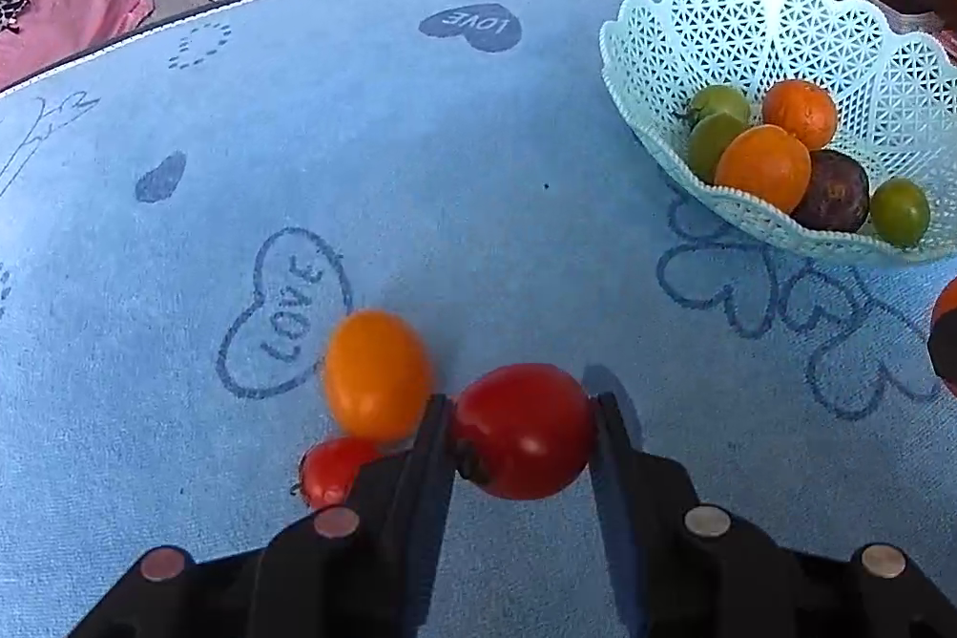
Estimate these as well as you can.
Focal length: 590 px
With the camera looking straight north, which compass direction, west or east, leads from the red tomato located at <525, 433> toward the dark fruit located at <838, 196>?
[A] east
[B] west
[A]
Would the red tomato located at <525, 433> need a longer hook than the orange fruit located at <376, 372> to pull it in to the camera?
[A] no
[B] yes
[A]
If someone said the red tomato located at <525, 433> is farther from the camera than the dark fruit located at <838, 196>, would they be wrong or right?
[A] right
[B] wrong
[B]
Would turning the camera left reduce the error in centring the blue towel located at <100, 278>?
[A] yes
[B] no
[A]
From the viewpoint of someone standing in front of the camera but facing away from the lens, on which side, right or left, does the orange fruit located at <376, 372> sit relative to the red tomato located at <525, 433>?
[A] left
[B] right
[A]
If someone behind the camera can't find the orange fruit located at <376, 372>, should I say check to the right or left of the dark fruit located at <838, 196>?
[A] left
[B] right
[A]
